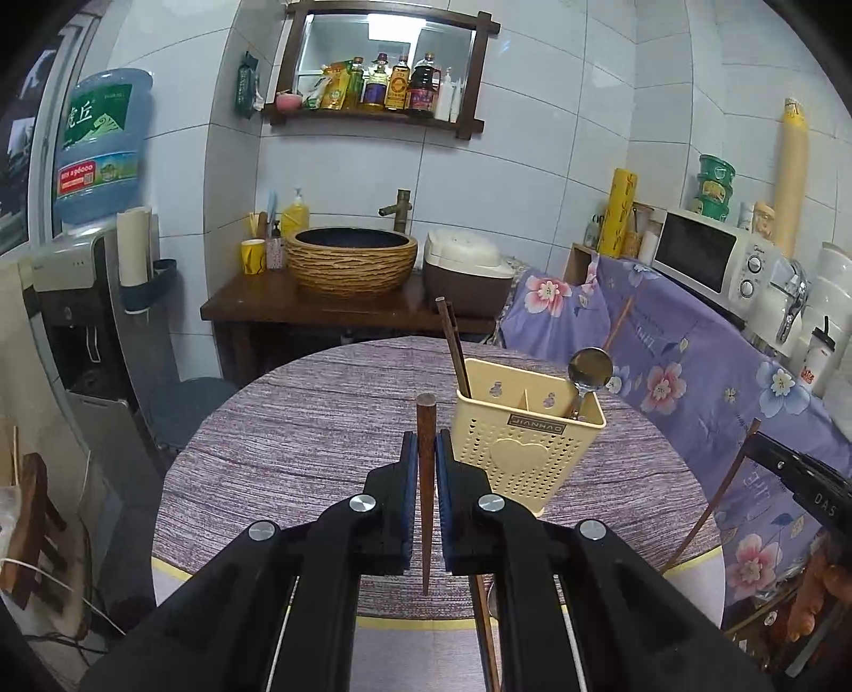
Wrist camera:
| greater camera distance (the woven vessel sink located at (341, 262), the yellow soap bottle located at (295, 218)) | yellow soap bottle |
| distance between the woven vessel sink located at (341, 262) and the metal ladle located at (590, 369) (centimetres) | 63 |
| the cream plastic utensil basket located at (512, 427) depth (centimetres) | 28 |
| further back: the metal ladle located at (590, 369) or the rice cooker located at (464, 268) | rice cooker |
